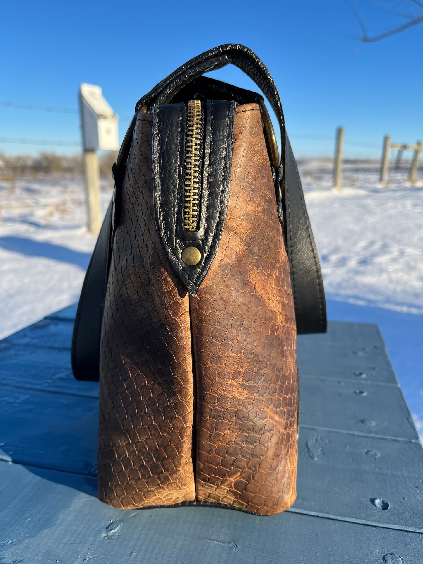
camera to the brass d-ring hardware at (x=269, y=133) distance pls Looks like 32.8 centimetres.
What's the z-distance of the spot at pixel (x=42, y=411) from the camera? The spot at pixel (x=42, y=411) sits about 43.3 centimetres away.
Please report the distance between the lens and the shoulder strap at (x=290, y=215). The depth is 37.8 centimetres.
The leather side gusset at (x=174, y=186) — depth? Estimated at 29.2 centimetres.
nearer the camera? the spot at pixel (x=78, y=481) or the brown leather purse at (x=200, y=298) The brown leather purse at (x=200, y=298), I think.
